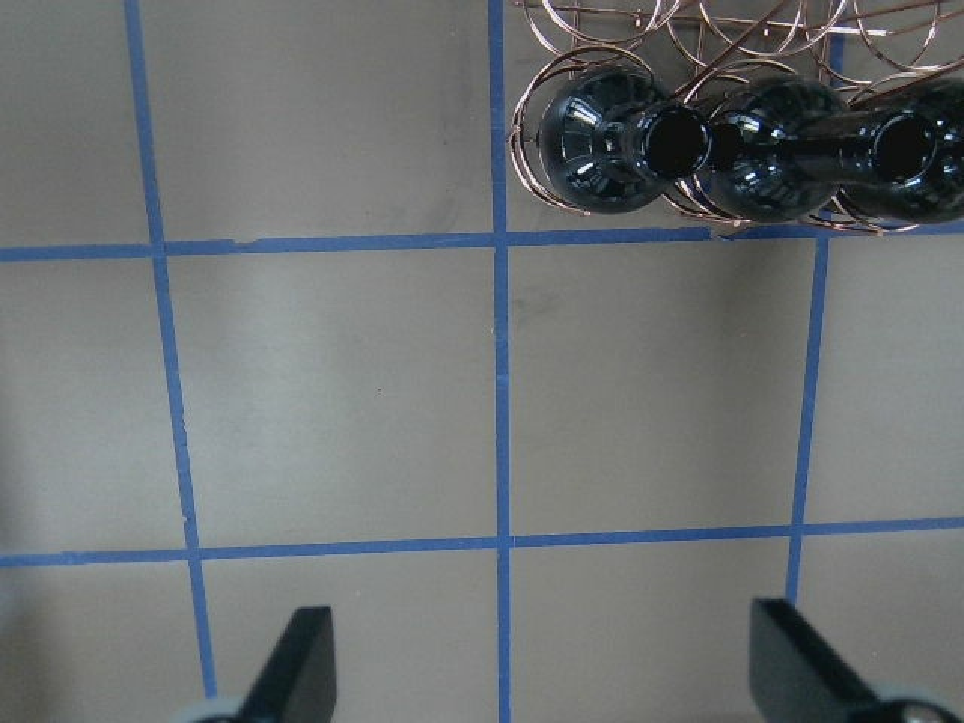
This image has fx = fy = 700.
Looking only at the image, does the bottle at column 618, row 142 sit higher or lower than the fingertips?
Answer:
higher
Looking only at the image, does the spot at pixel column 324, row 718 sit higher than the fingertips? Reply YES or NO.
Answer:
NO
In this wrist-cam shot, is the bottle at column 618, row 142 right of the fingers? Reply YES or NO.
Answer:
YES
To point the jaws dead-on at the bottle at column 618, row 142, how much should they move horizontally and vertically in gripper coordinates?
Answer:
right by 4.4cm, up by 13.9cm
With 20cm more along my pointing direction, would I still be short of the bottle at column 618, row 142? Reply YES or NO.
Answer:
NO
